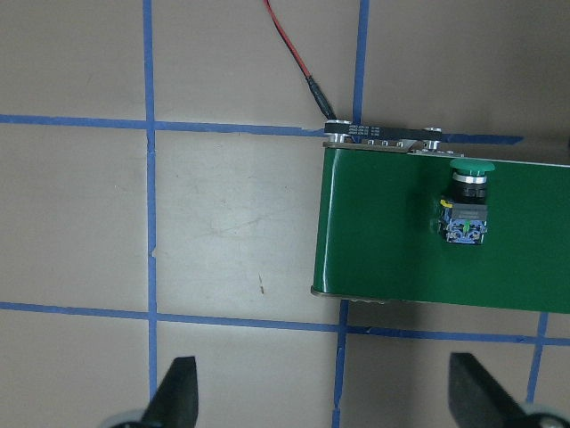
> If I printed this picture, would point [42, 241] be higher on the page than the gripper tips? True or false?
True.
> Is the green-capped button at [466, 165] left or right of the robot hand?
right
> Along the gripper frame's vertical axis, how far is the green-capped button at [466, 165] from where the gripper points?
Up by 7.8 cm.
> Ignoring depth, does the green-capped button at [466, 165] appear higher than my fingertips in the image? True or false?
True.
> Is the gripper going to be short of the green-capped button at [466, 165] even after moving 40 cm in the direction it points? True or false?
False.
